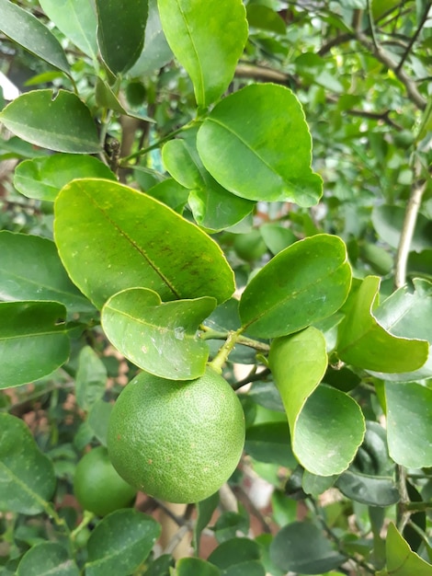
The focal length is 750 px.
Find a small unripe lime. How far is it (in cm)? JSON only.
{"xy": [100, 484], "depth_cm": 39.1}
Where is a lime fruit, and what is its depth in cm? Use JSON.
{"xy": [176, 435], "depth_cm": 26.7}
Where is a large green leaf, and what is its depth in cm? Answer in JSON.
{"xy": [135, 246], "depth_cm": 24.5}
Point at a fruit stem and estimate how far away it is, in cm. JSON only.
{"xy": [225, 351], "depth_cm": 29.2}
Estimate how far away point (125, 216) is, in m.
0.236
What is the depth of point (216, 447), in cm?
27.1
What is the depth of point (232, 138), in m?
0.298
